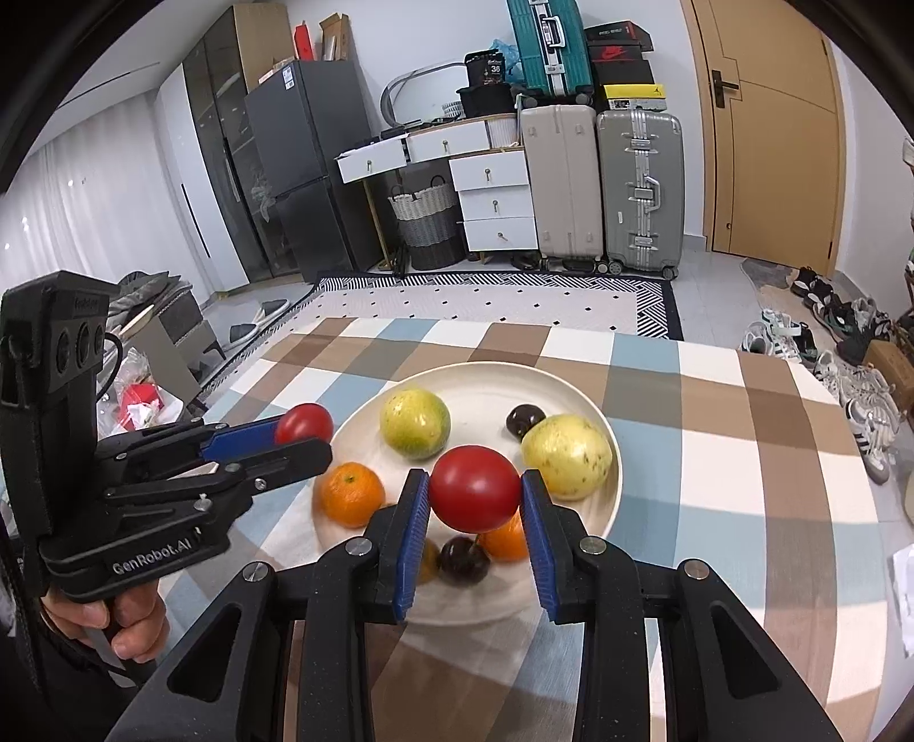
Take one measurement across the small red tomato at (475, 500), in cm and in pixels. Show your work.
True size ~ 3.0 cm
Opposite edges: (475, 445), (475, 533)
Size in the image = 533 - 445 = 88 px
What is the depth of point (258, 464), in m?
0.127
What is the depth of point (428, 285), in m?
1.596
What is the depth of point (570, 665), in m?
0.130
